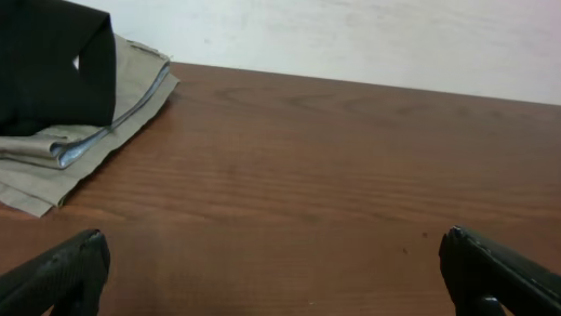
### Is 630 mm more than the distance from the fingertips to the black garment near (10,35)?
yes

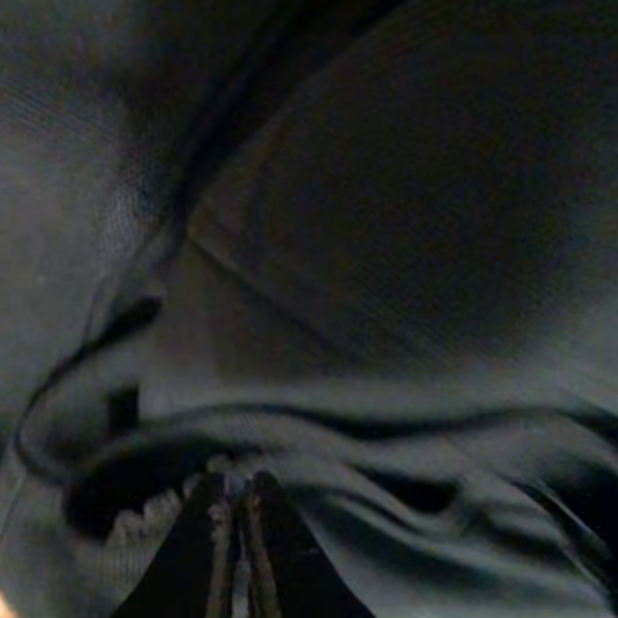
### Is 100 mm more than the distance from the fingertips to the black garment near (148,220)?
yes

